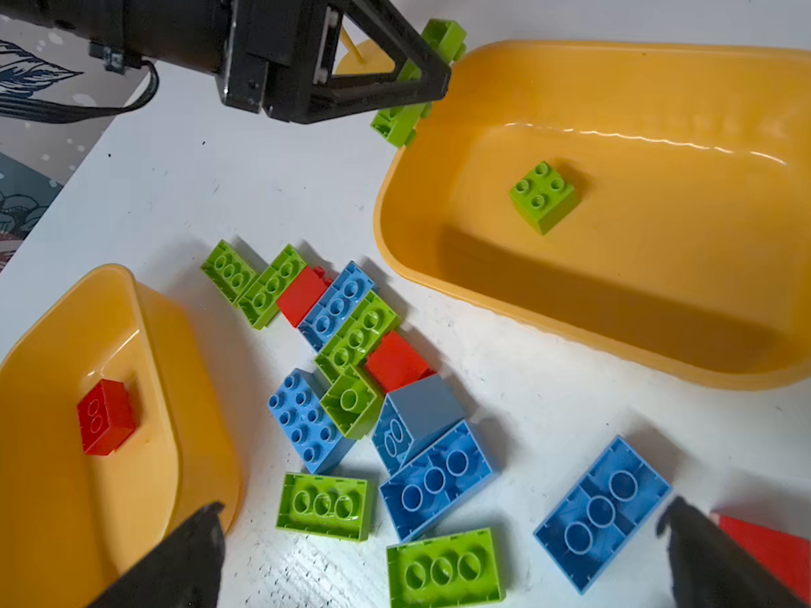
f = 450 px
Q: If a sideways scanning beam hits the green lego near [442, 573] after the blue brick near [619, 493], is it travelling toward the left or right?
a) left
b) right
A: a
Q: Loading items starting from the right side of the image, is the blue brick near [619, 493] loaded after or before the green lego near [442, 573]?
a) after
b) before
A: b
